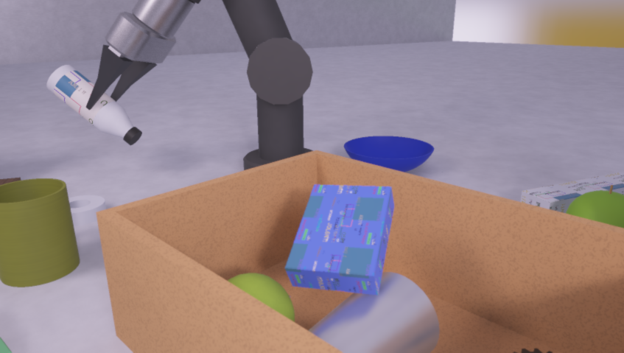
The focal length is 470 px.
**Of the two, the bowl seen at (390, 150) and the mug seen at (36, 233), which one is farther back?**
The bowl

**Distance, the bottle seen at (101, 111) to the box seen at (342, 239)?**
56.3 cm

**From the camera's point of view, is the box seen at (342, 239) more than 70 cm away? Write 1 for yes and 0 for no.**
0

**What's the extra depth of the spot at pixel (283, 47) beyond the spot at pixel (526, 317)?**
32.2 cm

